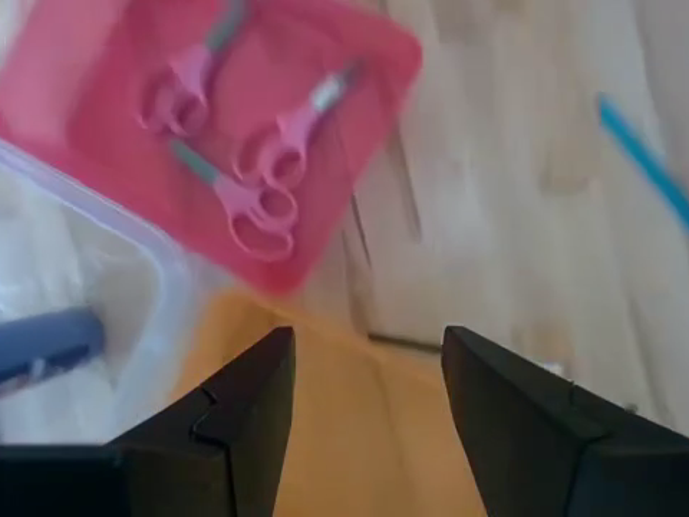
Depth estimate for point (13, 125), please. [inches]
13.0 inches
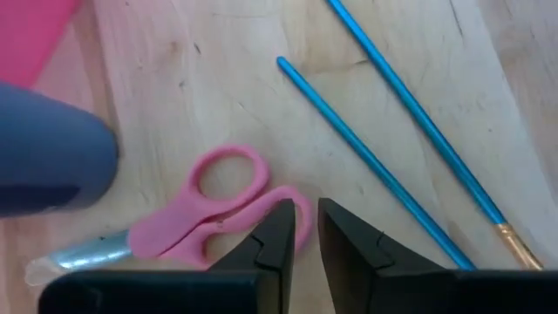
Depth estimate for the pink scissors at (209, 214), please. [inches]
4.8 inches
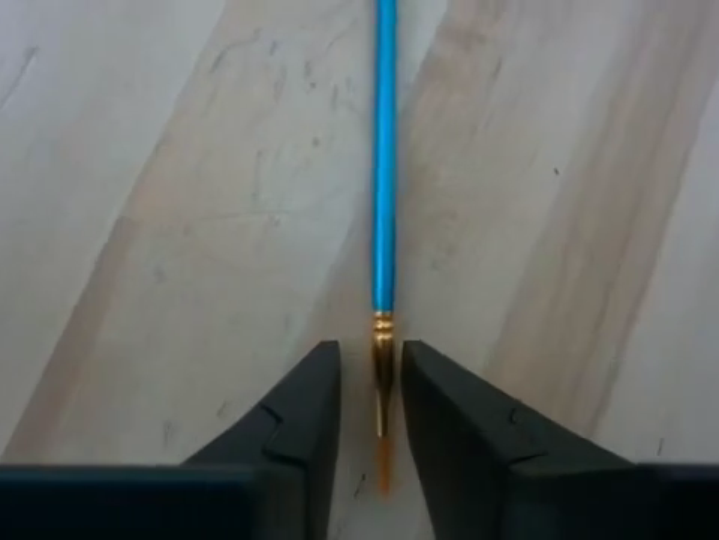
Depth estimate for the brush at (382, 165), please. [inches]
4.0 inches
